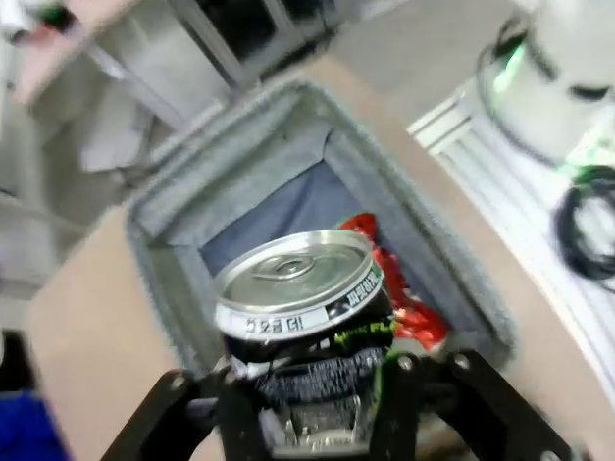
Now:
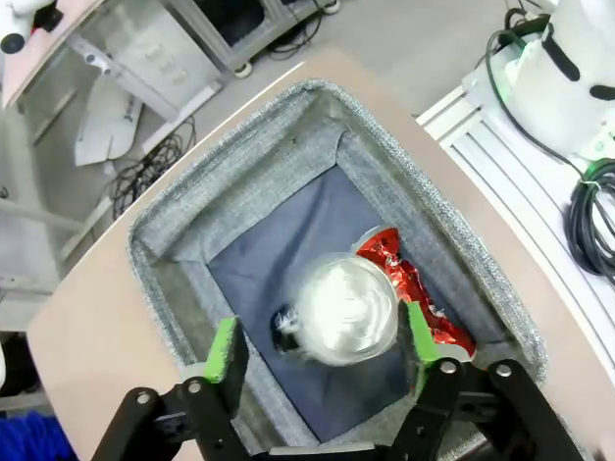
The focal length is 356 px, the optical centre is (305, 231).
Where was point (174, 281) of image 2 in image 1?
[167, 264]
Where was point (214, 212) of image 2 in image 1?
[208, 200]
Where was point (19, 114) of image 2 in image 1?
[30, 117]
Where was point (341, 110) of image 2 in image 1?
[326, 108]
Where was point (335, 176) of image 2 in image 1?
[322, 171]
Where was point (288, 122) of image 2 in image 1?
[278, 117]
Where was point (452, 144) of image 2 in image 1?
[442, 151]
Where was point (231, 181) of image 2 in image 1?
[225, 170]
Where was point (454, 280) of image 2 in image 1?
[431, 267]
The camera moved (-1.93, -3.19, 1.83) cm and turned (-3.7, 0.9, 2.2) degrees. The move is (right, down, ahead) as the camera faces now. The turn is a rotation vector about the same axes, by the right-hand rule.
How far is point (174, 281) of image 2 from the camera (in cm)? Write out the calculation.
Match in image 1: (167, 264)
Lens distortion: too large to triangulate
Estimated depth ≈ 30.6 cm
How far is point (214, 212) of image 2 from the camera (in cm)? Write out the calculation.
Match in image 1: (208, 200)
Lens distortion: small
Without the rotation = (208, 200) rotated by (3.7, -0.9, -2.2) degrees = (200, 180)
Parallax in y = 180 − 212 = -32 px
Pixels from centre = 180 − 231 = -51 px
Depth = (focal length × move down − pixels from centre × move ahead) / parallax = (356 × (-3.19) − (-51) × 1.83) / (-32) = (-1135.64 − (-93.33)) / (-32) = -1042.31 / (-32) = 32.6 cm
